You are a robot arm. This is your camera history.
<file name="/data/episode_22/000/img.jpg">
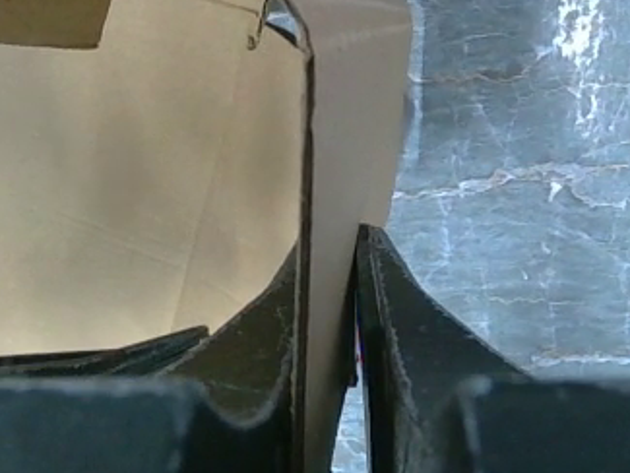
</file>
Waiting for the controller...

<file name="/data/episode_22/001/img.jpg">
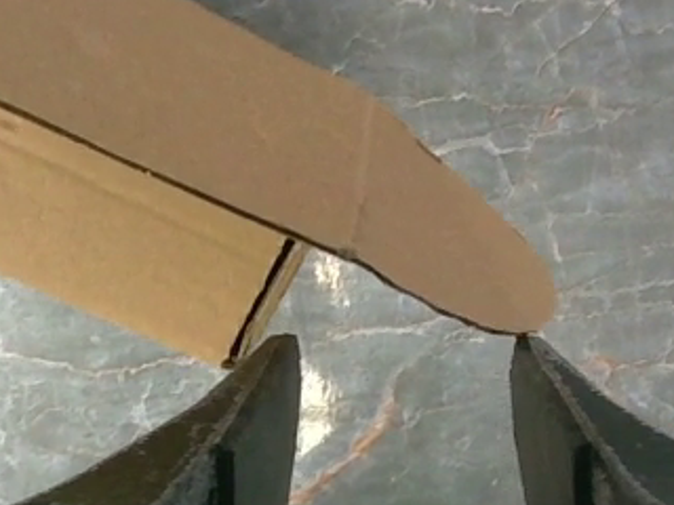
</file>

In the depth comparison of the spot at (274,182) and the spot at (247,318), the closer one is the spot at (274,182).
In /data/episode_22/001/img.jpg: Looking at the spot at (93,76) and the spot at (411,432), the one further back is the spot at (411,432).
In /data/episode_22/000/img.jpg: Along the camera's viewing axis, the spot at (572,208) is 0.249 m out.
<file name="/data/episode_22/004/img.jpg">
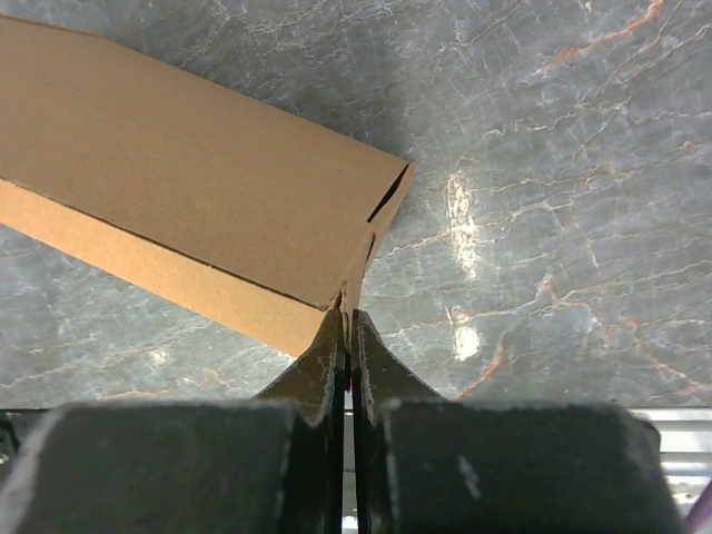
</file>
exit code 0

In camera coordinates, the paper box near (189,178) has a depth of 0.177 m.
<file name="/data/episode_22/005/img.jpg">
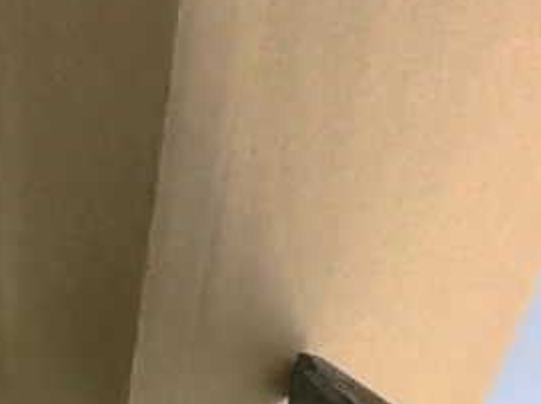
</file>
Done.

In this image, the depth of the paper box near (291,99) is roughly 0.115 m.
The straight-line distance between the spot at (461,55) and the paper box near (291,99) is 0.051 m.
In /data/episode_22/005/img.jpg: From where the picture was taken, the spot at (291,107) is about 0.116 m away.
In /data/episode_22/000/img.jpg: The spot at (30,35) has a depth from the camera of 0.177 m.
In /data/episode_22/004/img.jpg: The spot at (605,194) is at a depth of 0.316 m.
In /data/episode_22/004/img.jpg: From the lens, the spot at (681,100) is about 0.294 m away.
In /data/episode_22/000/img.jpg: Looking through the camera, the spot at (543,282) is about 0.262 m away.
